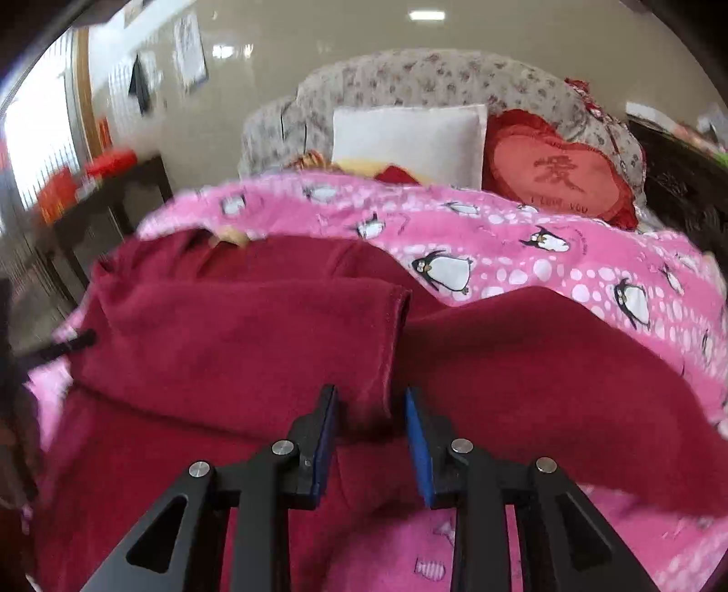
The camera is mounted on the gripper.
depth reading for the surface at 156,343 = 176 mm
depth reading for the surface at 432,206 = 316 mm
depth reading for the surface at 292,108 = 686 mm
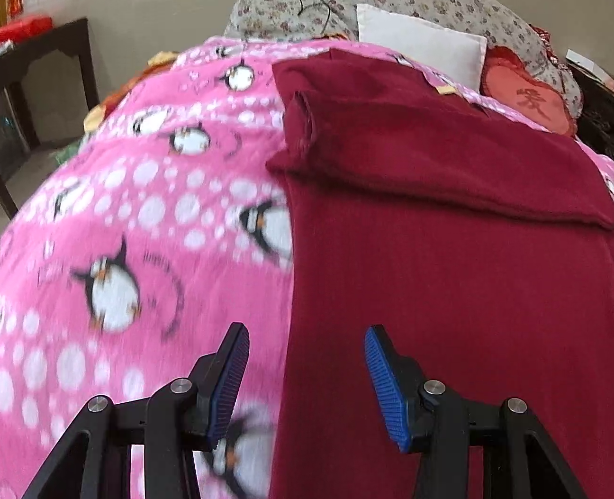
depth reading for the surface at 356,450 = 107 mm
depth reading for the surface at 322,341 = 138 mm
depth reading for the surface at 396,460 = 104 mm
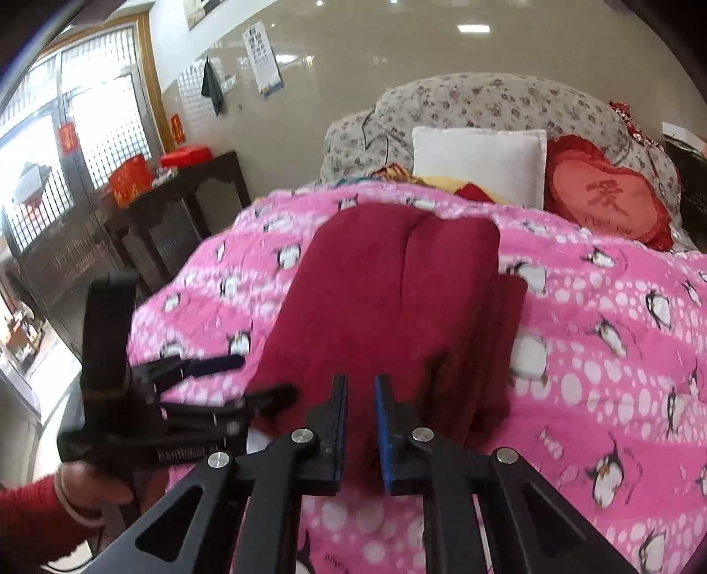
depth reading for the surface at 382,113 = 767 mm
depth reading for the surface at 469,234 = 190 mm
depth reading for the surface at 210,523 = 40 mm
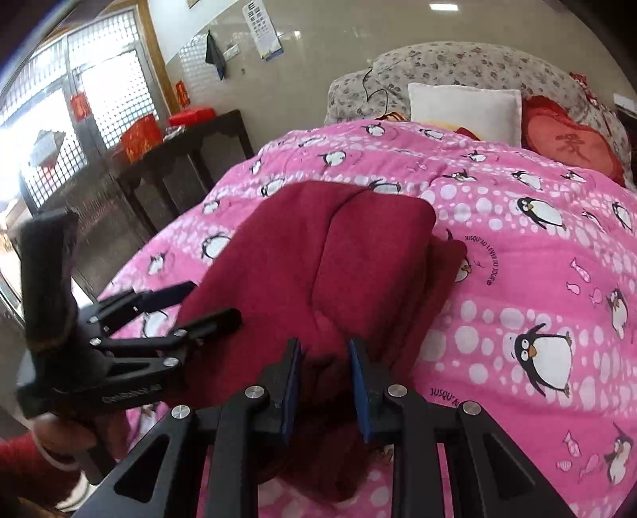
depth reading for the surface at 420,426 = 60 mm
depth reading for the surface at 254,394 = 77 mm
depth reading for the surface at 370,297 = 136 mm
